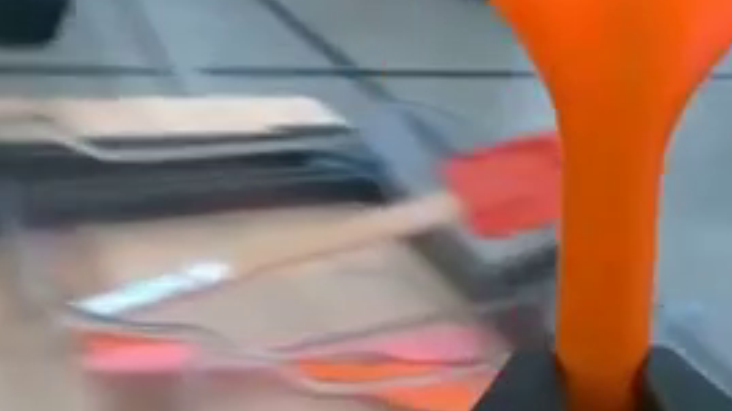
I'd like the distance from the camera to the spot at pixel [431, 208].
Approx. 17.7 inches.
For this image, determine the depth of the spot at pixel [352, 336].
Approx. 19.0 inches.
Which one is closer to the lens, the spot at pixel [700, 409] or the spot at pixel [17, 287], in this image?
The spot at pixel [700, 409].
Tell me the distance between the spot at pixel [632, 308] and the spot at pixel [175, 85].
Approx. 116.3 inches.
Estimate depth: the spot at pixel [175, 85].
Approx. 116.4 inches.
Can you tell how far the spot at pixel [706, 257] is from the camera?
Approx. 102.1 inches.
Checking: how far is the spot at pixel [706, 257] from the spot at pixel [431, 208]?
Approx. 93.4 inches.
